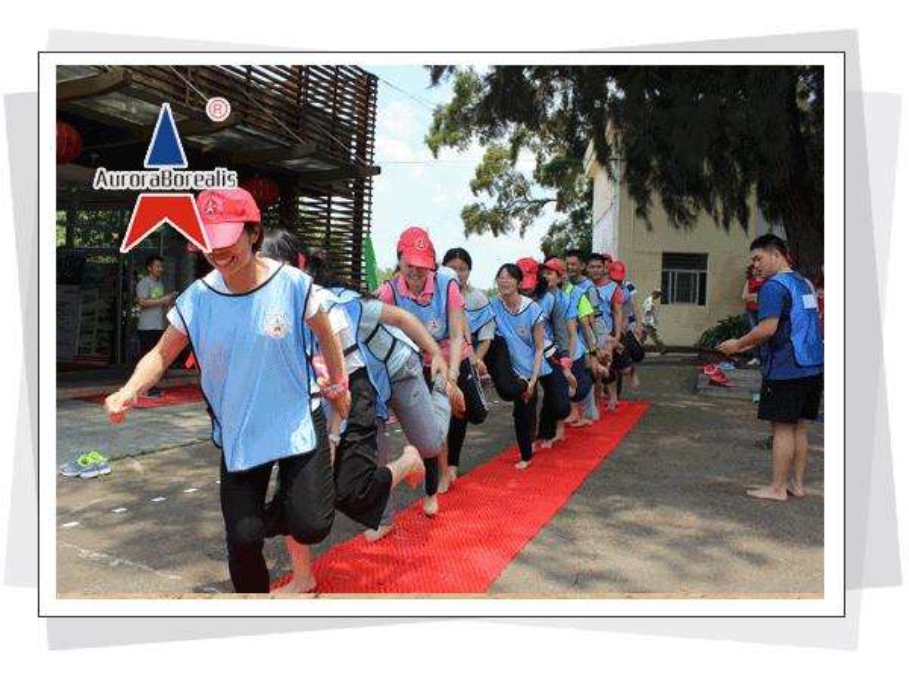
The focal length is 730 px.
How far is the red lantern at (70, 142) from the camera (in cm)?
668.4
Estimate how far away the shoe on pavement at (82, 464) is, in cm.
504.7
